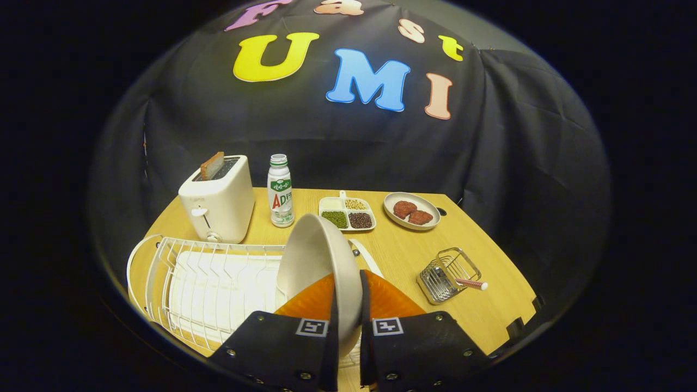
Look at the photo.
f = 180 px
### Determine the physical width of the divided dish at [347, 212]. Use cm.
It measures about 15.1 centimetres.

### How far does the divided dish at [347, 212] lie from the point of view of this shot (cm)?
49.0 centimetres or so.

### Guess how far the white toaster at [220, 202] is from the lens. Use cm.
25.1 centimetres from the camera.

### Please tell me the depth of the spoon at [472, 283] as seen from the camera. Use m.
That's 0.200 metres.

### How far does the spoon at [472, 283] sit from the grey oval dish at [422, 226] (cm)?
Best guess: 27.3 centimetres.

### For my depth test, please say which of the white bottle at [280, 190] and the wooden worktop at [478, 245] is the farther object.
That's the wooden worktop.

